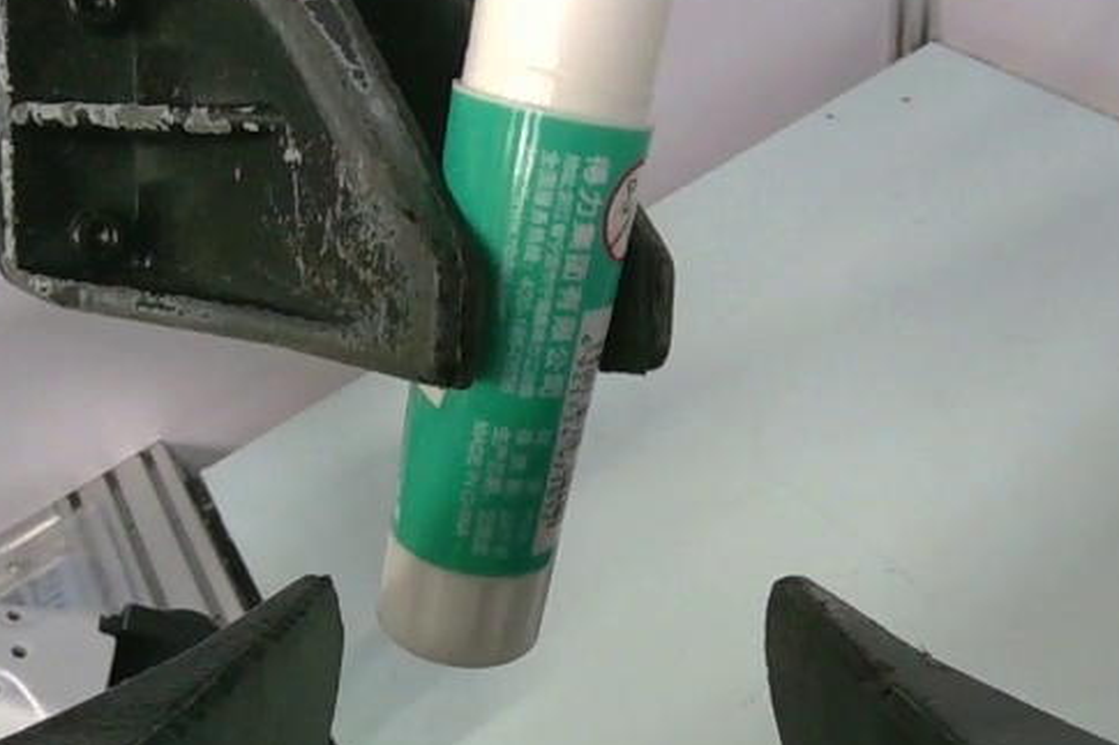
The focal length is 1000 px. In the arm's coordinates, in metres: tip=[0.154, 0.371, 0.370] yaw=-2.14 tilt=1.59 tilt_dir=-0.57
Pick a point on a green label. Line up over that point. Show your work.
Green label: pixel (541, 169)
Going straight down, the gripper lands at: (549, 600)
Error right in the picture ≈ 0.019 m
Error up in the picture ≈ -0.004 m
Picture right, in the arm's axes = (cos(yaw), sin(yaw)) = (cos(-2.14), sin(-2.14)) = (-0.539, -0.842)
Picture up, in the arm's axes = (-sin(yaw), cos(yaw)) = (0.842, -0.539)
Move = error right × picture right + error up × picture up = 0.019 × (-0.539, -0.842) + (-0.004) × (0.842, -0.539) = (-0.014, -0.014) m
Target = tip + move = (0.154, 0.371) + (-0.014, -0.014) = (0.140, 0.357) m
Distance to move = √((-0.014)² + (-0.014)²) = 0.01980 m
Lined up already (within 0.02 m)? 0.01980 < 0.02, so yes
